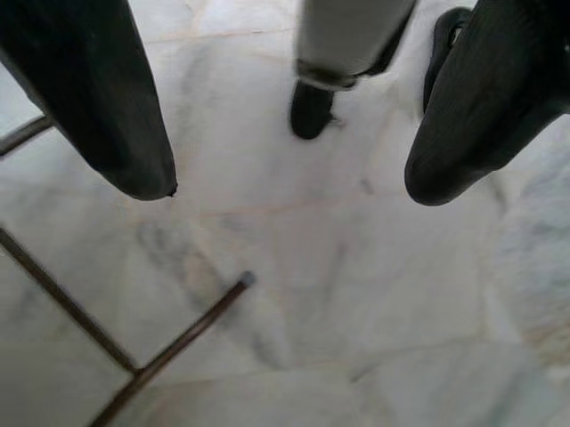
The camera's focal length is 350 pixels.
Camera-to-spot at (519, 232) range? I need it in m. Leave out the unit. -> 0.663
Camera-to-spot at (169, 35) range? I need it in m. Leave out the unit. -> 0.633
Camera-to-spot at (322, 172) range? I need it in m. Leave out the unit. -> 0.648
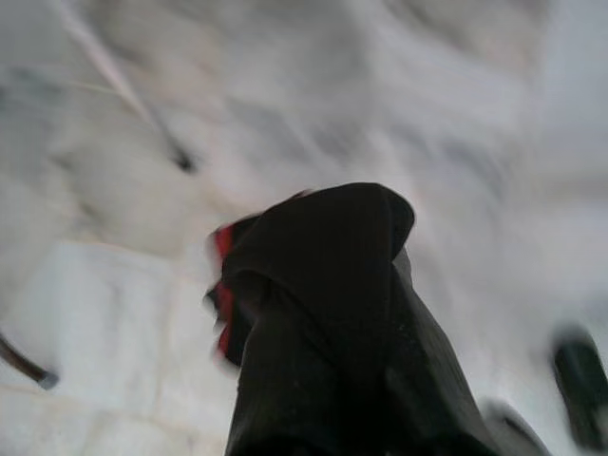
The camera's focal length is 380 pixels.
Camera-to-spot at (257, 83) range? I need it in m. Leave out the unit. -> 0.784
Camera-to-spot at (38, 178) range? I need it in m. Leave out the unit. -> 0.799
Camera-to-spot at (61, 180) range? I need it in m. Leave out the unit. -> 0.794
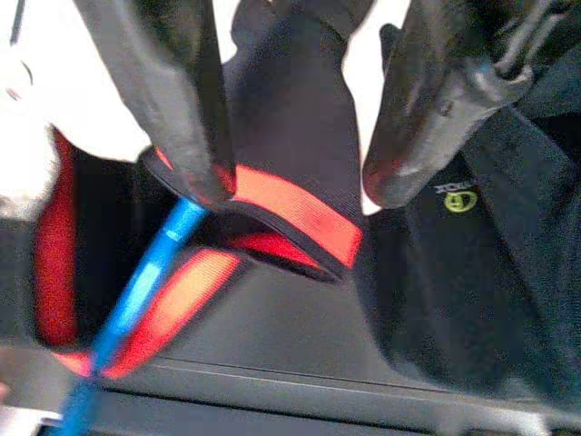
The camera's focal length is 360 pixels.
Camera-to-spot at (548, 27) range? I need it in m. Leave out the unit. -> 0.055
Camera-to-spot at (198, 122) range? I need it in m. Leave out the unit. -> 0.067
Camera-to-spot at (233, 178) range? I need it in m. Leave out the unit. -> 0.097
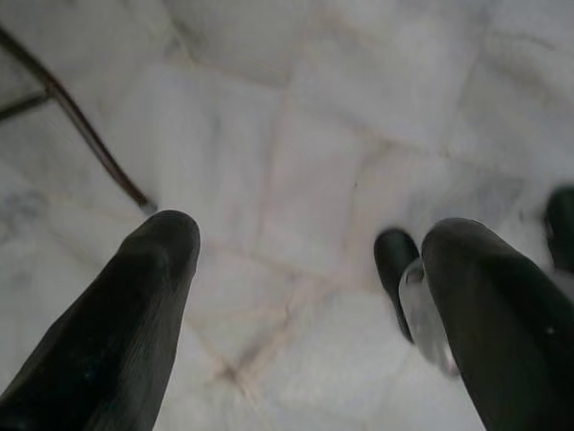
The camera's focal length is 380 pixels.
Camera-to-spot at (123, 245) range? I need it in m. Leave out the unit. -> 0.087
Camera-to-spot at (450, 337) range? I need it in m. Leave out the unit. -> 0.091
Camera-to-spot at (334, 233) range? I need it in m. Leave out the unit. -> 0.623
